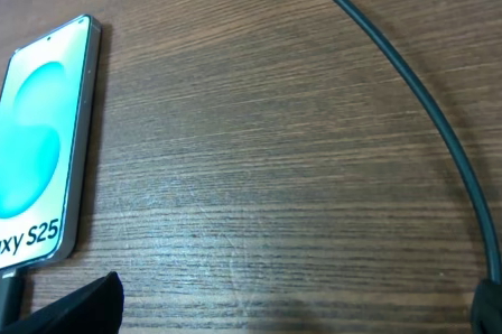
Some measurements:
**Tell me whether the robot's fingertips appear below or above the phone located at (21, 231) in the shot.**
below

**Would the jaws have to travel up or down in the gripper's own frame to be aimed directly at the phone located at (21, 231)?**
down

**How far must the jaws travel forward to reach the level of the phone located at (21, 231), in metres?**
0.065

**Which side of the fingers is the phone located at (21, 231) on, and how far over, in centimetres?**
left: 12.7

